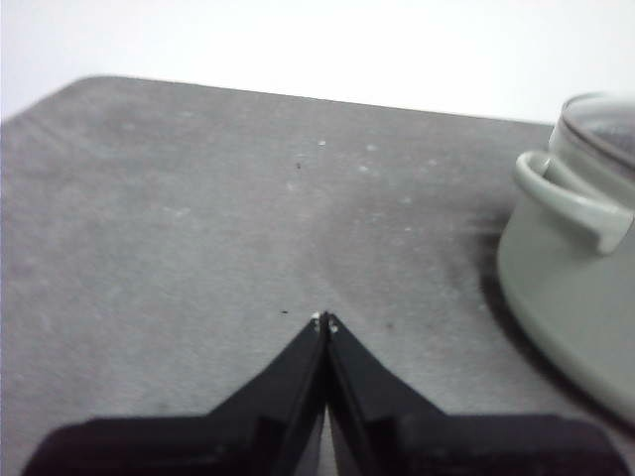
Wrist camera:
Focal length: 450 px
<question>How far should I advance the hand so its fingertips are level with the lid?</question>
<answer>22.5 cm</answer>
<question>What's the left-right separation from the fingertips to the lid?</question>
<answer>Right: 20.1 cm</answer>
<question>What's the image-vertical offset of the lid from the gripper's line in the wrist camera?</question>
<answer>Up: 3.8 cm</answer>
